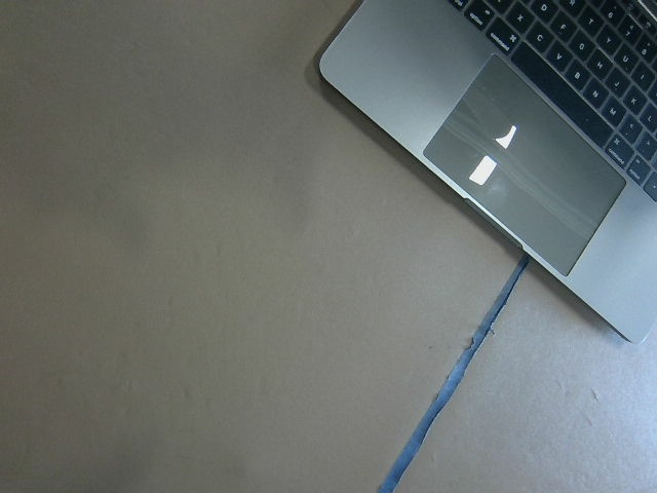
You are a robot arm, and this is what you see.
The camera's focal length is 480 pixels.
What's the range from the camera to the surface at (580, 290)?
Around 33.7 cm.

Say how far the surface at (6, 350) is from the surface at (592, 180).
My estimate is 38.3 cm.

Of the two, the surface at (56, 160) and the surface at (592, 180), which is closest to the camera?
The surface at (56, 160), I think.

Give me the range from the camera to the surface at (259, 249).
The depth is 28.5 cm.

How distant is the surface at (157, 19) from the surface at (259, 249)?
It comes to 14.1 cm.

The surface at (157, 19) closer than 10 cm to the lens? (Y/N)
N

What is the distance between the surface at (56, 160) and the surface at (580, 290), measured point to point?
Roughly 34.3 cm.

